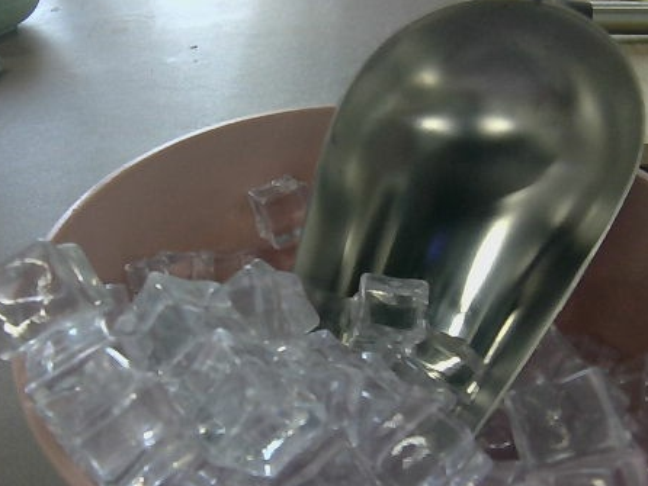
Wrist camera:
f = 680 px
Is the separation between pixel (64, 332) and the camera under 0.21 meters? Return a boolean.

true

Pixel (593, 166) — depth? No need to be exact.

Depth: 19 centimeters.

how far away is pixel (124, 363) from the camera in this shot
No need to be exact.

Looks like 15 centimeters.

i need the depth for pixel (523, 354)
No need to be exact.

Looks like 19 centimeters.

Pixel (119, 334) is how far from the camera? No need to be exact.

16 centimeters, roughly.

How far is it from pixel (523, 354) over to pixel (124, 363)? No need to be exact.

Close to 11 centimeters.

